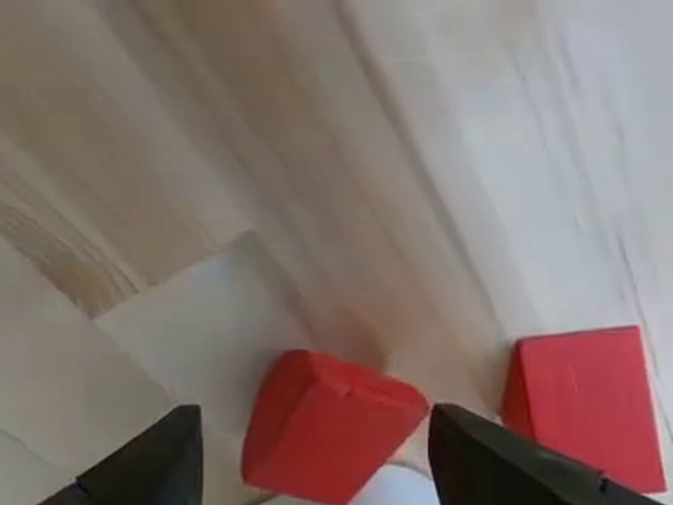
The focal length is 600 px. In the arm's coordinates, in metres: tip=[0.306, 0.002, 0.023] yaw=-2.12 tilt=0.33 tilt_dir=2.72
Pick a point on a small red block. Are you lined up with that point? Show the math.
Small red block: pixel (339, 412)
Where the gripper would land: (322, 384)
Offset right in the image ≈ 0.003 m
Offset up in the image ≈ -0.007 m
Image right, in the arm's axes = (cos(yaw), sin(yaw)) = (cos(-2.12), sin(-2.12)) = (-0.522, -0.853)
Image up, in the arm's axes = (-sin(yaw), cos(yaw)) = (0.853, -0.522)
Move = offset right × image right + offset up × image up = 0.003 × (-0.522, -0.853) + (-0.007) × (0.853, -0.522) = (-0.008, 0.001) m
New position = tip + move = (0.306, 0.002) + (-0.008, 0.001) = (0.298, 0.003) m
Distance to move = √((-0.008)² + 0.001²) = 0.008 m
Lined up (within 0.02 m)? 0.008 < 0.02, so yes
